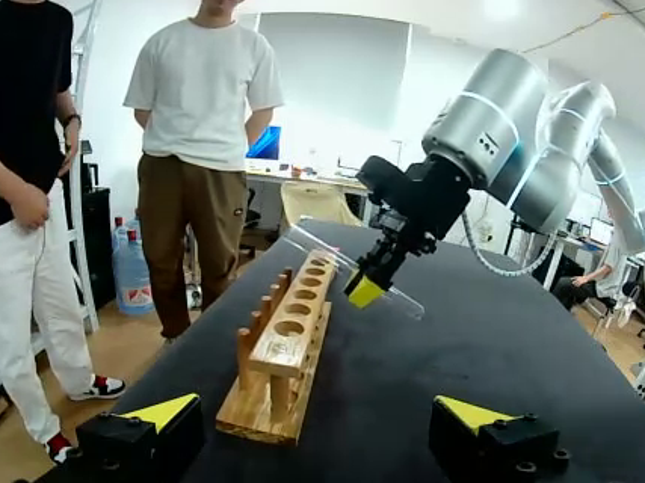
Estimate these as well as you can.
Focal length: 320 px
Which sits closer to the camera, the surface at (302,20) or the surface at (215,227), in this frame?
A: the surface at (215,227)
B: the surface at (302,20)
A
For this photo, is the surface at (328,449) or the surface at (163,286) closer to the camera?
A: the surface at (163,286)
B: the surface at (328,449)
B
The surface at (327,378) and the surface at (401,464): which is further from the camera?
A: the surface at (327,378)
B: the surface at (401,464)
A
